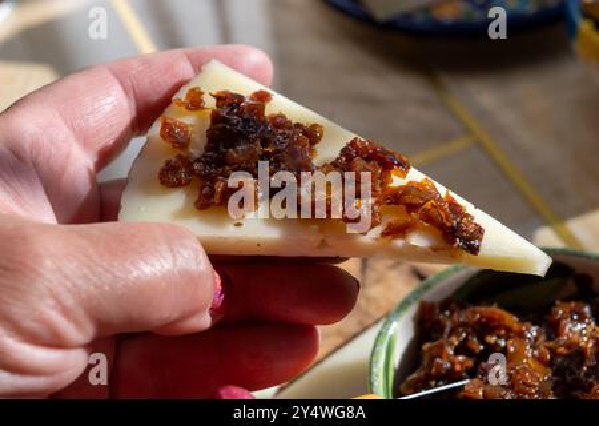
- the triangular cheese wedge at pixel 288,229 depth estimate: 27 centimetres
